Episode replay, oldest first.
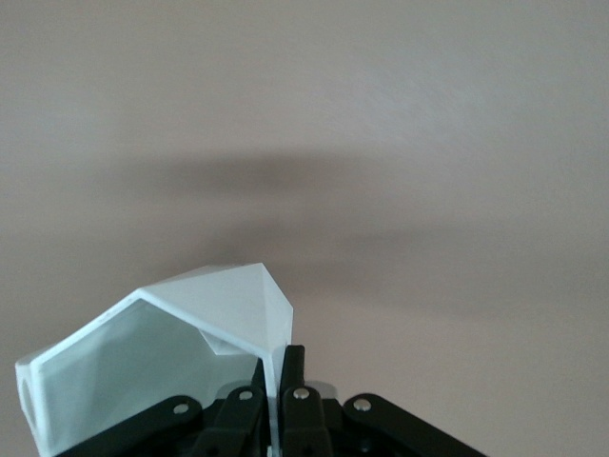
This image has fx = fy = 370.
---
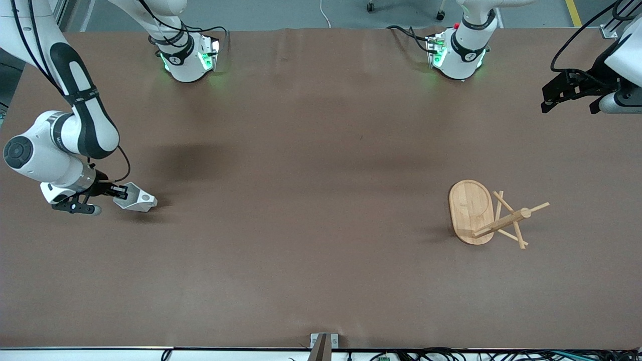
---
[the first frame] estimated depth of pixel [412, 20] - 26 cm.
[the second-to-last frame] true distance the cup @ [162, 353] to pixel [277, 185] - 16 cm.
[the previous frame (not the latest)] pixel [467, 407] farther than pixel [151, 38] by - 5 cm.
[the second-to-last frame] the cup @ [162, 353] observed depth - 18 cm.
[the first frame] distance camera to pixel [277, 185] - 29 cm.
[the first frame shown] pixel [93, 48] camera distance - 28 cm.
